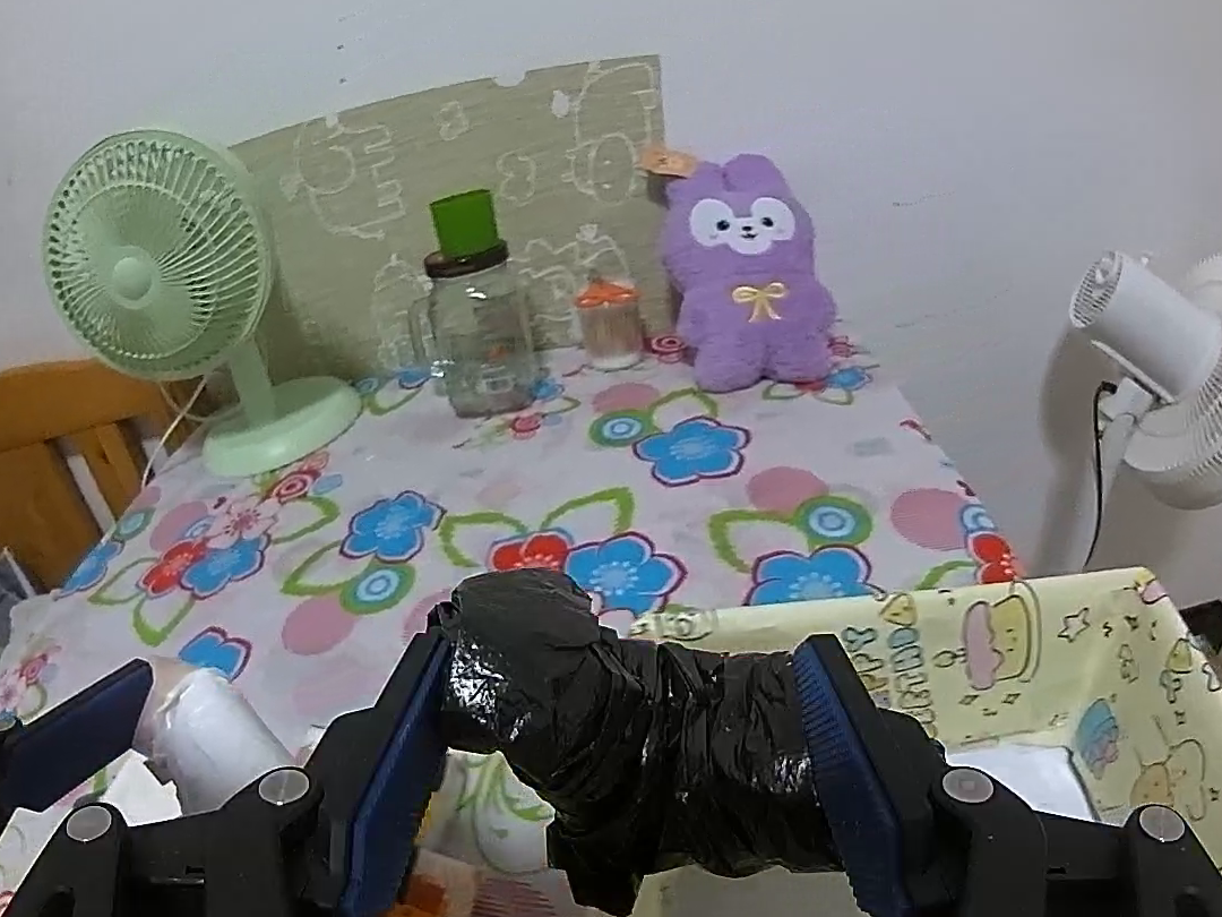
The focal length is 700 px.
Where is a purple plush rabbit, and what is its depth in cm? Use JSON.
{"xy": [750, 275], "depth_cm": 55.1}
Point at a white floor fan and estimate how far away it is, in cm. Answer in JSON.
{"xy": [1186, 366], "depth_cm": 51.6}
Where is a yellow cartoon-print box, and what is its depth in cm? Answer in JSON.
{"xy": [1186, 717], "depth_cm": 16.0}
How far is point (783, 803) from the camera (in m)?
0.099
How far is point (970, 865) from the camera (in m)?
0.060
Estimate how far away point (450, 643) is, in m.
0.111
